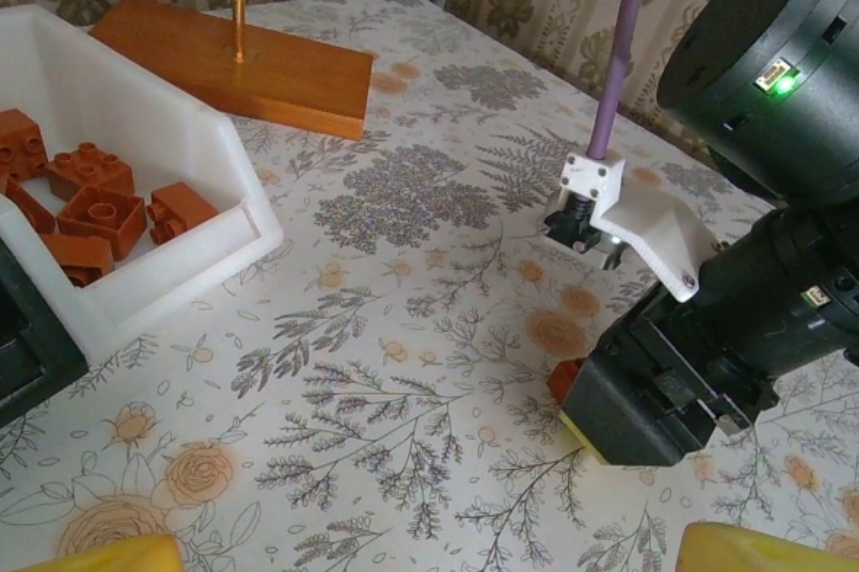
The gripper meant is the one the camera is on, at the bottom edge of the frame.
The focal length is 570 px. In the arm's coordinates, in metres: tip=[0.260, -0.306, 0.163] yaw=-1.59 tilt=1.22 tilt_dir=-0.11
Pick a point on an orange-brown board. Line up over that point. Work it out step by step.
Orange-brown board: pixel (294, 80)
Spot straight below the gripper: below the picture
Error right in the picture ≈ -0.077 m
Error up in the picture ≈ 0.421 m
Picture right, in the arm's axes = (cos(yaw), sin(yaw)) = (cos(-1.59), sin(-1.59)) = (-0.019, -1.000)
Picture up, in the arm's axes = (-sin(yaw), cos(yaw)) = (1.000, -0.019)
Move = error right * picture right + error up * picture up = -0.077 * (-0.019, -1.000) + 0.421 * (1.000, -0.019) = (0.422, 0.069) m
Goal = tip + move = (0.260, -0.306) + (0.422, 0.069) = (0.682, -0.237) m
Length of the move = sqrt(0.422^2 + 0.069^2) = 0.428 m
Already lined up (within 0.02 m)? 0.428 >= 0.02, so no
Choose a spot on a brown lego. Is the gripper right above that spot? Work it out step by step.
Brown lego: pixel (178, 210)
Spot straight below the gripper: below the picture
Error right in the picture ≈ -0.107 m
Error up in the picture ≈ 0.216 m
Picture right, in the arm's axes = (cos(yaw), sin(yaw)) = (cos(-1.59), sin(-1.59)) = (-0.019, -1.000)
Picture up, in the arm's axes = (-sin(yaw), cos(yaw)) = (1.000, -0.019)
Move = error right * picture right + error up * picture up = -0.107 * (-0.019, -1.000) + 0.216 * (1.000, -0.019) = (0.218, 0.103) m
Goal = tip + move = (0.260, -0.306) + (0.218, 0.103) = (0.478, -0.203) m
Length of the move = sqrt(0.218^2 + 0.103^2) = 0.241 m
Lined up (within 0.02 m)? 0.241 >= 0.02, so no
